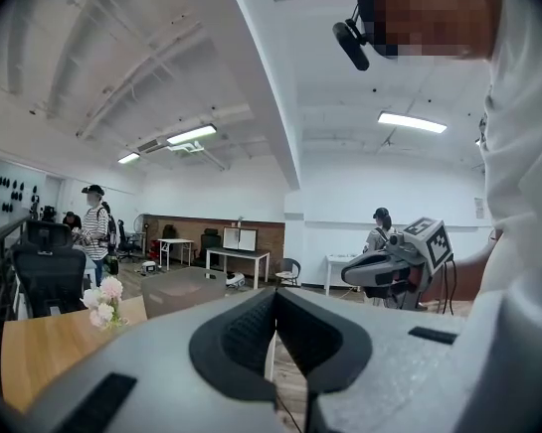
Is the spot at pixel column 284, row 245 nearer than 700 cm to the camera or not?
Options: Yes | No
Yes
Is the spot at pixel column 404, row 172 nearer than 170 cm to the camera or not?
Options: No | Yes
No
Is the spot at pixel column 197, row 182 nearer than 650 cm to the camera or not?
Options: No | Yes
Yes
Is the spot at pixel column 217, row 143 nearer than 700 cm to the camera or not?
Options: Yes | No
Yes
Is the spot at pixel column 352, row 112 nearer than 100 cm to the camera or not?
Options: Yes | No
No
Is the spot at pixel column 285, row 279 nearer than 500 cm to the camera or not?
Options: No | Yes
Yes
